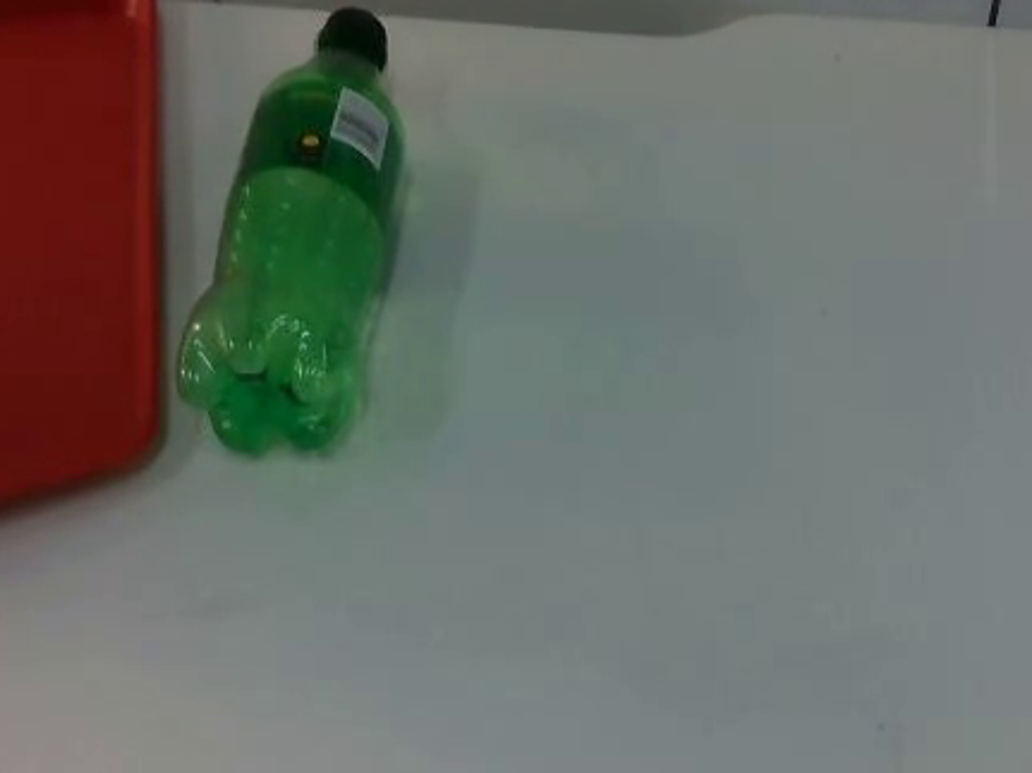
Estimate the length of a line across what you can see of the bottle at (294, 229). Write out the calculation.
True size ≈ 6.1 cm
Opposite edges: (225, 214), (391, 251)
Size in the image = √((391 − 225)² + (251 − 214)²) = 170 px
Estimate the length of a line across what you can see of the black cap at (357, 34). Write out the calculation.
True size ≈ 2.7 cm
Opposite edges: (324, 24), (386, 44)
Size in the image = √((386 − 324)² + (44 − 24)²) = 65 px
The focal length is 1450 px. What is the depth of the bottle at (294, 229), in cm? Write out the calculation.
Depth = focal length × true size / size in the image = 1450 × 6.1 / 170 = 52.0 cm
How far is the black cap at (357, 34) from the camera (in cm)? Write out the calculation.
Depth = focal length × true size / size in the image = 1450 × 2.7 / 65 = 60.2 cm
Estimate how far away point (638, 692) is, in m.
0.46
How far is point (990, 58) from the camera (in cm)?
68.2
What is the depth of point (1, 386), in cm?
54.9
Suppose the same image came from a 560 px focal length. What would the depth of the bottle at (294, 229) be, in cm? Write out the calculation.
Depth = focal length × true size / size in the image = 560 × 6.1 / 170 = 20.1 cm
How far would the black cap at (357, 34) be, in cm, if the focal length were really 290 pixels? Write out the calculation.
Depth = focal length × true size / size in the image = 290 × 2.7 / 65 = 12.0 cm
